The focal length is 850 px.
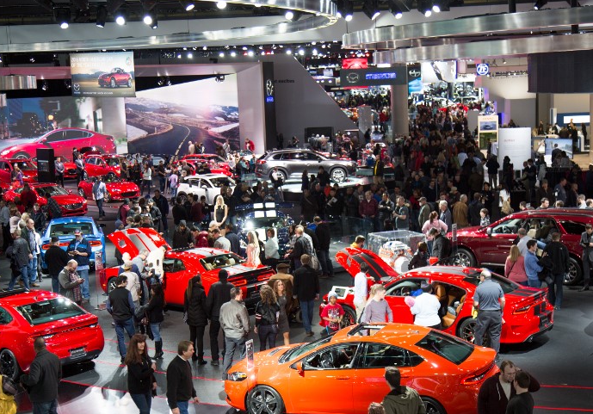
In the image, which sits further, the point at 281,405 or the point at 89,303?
the point at 89,303

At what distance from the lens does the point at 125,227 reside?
2137cm

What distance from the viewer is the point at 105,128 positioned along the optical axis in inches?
1778

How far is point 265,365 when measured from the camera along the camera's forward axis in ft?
35.6

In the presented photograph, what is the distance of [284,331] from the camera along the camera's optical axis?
13138mm

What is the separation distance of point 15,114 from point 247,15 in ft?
50.8

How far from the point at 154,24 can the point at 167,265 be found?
9822 millimetres

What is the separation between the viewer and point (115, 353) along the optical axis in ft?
46.6

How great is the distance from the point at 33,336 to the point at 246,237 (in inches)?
294

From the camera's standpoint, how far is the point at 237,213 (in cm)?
2113

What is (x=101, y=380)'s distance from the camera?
1275cm

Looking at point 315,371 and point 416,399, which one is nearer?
point 416,399

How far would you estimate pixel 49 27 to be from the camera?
112 ft

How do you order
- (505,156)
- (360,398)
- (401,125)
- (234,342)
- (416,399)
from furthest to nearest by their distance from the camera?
(401,125) > (505,156) > (234,342) > (360,398) > (416,399)

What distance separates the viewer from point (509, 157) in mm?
28964

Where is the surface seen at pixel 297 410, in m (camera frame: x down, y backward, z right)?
(2.52, -10.52, 0.01)

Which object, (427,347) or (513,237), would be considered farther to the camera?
(513,237)

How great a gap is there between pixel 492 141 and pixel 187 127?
58.4 ft

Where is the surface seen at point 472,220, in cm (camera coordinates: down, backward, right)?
(34, -2123, 441)

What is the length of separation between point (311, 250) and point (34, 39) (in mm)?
21850

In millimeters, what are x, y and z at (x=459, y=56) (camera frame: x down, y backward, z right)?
(-2792, -15762, 3016)

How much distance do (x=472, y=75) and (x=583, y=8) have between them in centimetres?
4720

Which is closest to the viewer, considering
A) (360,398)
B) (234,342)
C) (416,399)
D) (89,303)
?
(416,399)
